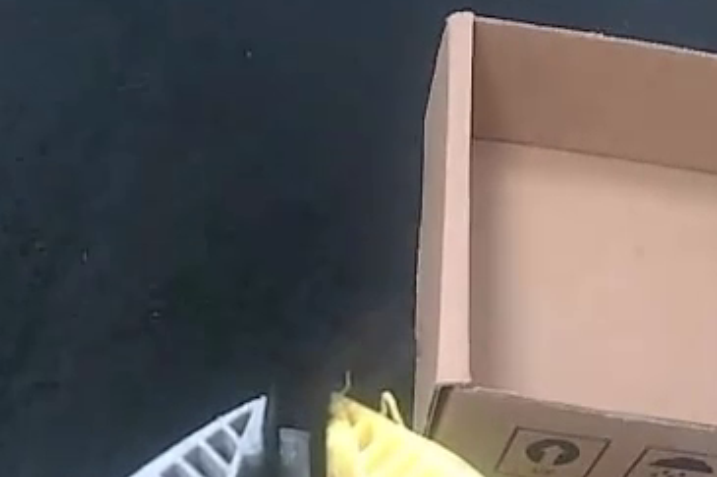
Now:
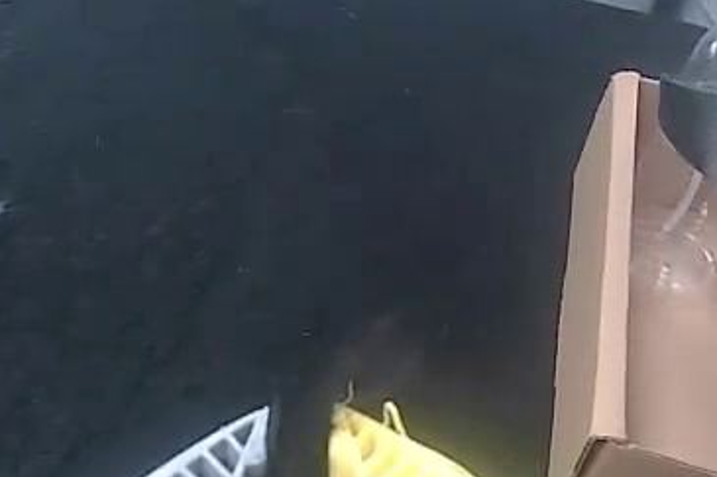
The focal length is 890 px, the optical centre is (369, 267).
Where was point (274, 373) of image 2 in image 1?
[124, 363]
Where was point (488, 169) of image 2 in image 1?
[337, 127]
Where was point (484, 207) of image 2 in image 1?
[335, 165]
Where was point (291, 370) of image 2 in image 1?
[145, 353]
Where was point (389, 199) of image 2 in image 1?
[238, 167]
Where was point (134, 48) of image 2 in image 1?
out of view
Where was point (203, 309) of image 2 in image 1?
[46, 301]
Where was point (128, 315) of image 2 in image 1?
out of view
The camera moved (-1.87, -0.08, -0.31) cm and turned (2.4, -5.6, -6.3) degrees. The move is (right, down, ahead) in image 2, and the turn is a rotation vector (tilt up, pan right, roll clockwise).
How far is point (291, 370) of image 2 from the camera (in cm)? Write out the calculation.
In image 1: (145, 353)
Lens distortion: small
Without the rotation = (145, 353) rotated by (-2.4, 5.6, 6.3) degrees = (225, 369)
Disparity in x = 225 - 291 = -66 px
Pixels from centre = 225 - 369 = -144 px
Depth = (focal length * move right - pixels from centre * move ahead) / disparity = (890 * (-1.87) - (-144) * (-0.31)) / (-66) = (-1664.3 - 44.64) / (-66) = -1708.94 / (-66) = 25.9 cm
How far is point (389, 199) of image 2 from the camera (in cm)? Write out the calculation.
In image 1: (238, 167)
Lens distortion: small
Without the rotation = (238, 167) rotated by (-2.4, 5.6, 6.3) degrees = (336, 196)
Disparity in x = 336 - 389 = -53 px
Pixels from centre = 336 - 369 = -33 px
Depth = (focal length * move right - pixels from centre * move ahead) / disparity = (890 * (-1.87) - (-33) * (-0.31)) / (-53) = (-1664.3 - 10.23) / (-53) = -1674.53 / (-53) = 31.6 cm
